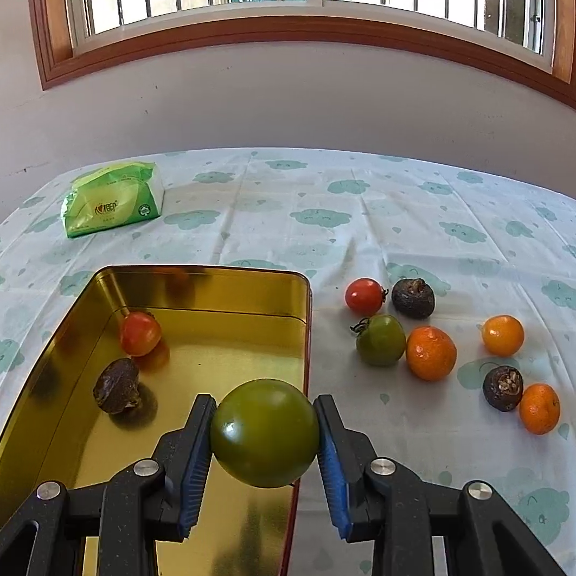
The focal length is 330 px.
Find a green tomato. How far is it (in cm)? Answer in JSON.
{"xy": [265, 423], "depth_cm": 9.4}
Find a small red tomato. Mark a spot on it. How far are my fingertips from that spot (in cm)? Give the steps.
Where the fingertips would meet: at (263, 405), depth ≈ 13.1 cm
Small red tomato: at (364, 296), depth ≈ 25.8 cm
Forward = object depth − fingertip depth = 25.8 − 13.1 = 12.7 cm
Right of the fingertips ≈ 8.0 cm
Down from the fingertips ≈ -5.2 cm
Total distance = √(forward² + right² + down²) = √(12.7² + 8.0² + (-5.2)²) = 15.9 cm
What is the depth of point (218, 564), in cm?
14.7
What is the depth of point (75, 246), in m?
0.38
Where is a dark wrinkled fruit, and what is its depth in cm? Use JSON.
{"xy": [503, 384], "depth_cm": 19.3}
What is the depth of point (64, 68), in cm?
59.8
